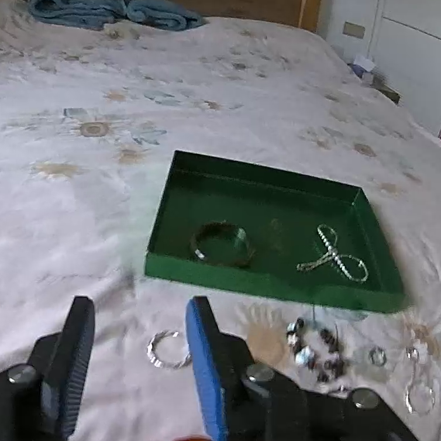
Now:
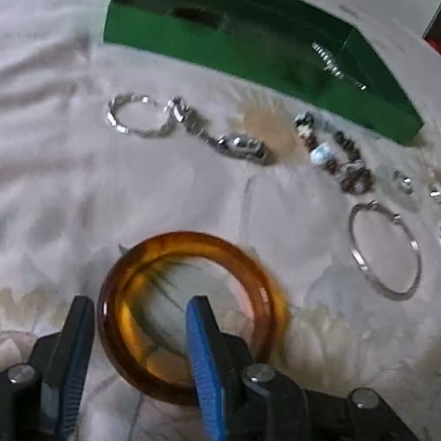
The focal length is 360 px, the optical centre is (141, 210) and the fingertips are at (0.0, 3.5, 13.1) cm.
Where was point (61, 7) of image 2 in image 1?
[110, 235]
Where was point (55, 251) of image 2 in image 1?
out of view
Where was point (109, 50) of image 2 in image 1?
[149, 284]
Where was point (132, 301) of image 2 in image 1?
out of view
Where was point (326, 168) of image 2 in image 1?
[306, 365]
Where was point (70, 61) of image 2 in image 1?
[121, 301]
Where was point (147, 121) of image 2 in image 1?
[176, 354]
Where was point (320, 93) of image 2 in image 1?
[314, 294]
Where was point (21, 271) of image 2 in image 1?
out of view
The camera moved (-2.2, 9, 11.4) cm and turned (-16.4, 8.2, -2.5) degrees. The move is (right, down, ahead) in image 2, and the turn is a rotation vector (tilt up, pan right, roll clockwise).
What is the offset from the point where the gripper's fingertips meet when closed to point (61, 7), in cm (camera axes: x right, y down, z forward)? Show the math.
Match in image 1: (110, 235)
Lens distortion: too large to triangulate
Estimated depth ≈ 27.7 cm
Right of the camera ≈ -7.1 cm
Down from the camera ≈ -18.0 cm
Offset = (right, down, depth) - fingertips = (-7.1, -18.0, 27.7) - (0.0, 3.5, 13.1) = (-7.1, -21.5, 14.6) cm
Would the fingertips close on that exact spot? no
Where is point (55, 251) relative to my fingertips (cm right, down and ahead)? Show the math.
Match in image 1: out of view, so can't triangulate
Estimated depth ≈ 14.9 cm
Right of the camera ≈ -3.7 cm
Down from the camera ≈ 1.8 cm
Offset = (right, down, depth) - fingertips = (-3.7, 1.8, 14.9) - (0.0, 3.5, 13.1) = (-3.7, -1.7, 1.8) cm
Would the fingertips close on that exact spot? no
